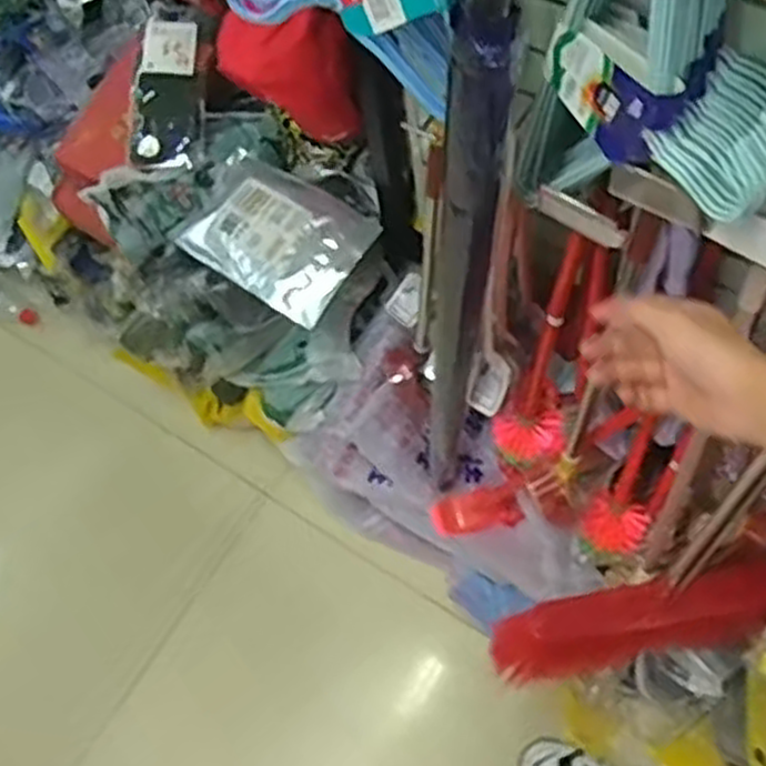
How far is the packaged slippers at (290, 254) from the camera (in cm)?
122.3
